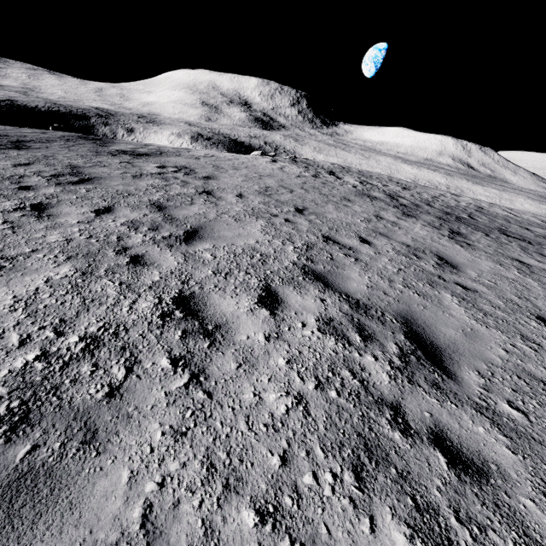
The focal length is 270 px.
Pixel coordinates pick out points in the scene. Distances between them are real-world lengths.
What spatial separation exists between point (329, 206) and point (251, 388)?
8.27 metres

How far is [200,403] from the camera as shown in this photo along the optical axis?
210 centimetres

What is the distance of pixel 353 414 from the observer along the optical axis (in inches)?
87.9

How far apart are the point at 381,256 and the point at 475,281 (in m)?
1.93

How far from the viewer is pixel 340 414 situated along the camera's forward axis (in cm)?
221

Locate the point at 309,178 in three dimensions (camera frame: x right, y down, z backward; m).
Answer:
(1.98, -5.15, -14.91)

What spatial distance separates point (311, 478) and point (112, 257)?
145 inches

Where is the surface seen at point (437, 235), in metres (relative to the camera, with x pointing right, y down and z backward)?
(5.23, -1.21, -8.69)

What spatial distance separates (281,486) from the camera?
1688mm

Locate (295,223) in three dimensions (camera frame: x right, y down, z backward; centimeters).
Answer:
(58, -125, -698)

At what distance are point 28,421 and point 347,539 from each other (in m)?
2.09

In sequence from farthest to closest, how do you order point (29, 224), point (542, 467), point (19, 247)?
point (29, 224) → point (19, 247) → point (542, 467)

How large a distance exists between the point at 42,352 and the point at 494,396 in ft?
13.8

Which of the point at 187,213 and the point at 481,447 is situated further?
the point at 187,213

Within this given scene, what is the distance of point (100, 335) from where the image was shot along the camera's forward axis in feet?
8.36

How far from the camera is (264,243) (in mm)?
5352

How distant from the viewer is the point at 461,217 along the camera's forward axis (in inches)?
495

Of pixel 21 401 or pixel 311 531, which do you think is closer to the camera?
pixel 311 531

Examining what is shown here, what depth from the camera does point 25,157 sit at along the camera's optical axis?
801cm

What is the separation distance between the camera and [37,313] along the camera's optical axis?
268cm

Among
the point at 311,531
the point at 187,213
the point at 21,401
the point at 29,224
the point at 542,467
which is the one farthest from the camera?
the point at 187,213

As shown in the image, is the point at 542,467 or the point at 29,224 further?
the point at 29,224

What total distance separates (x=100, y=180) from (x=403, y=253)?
315 inches
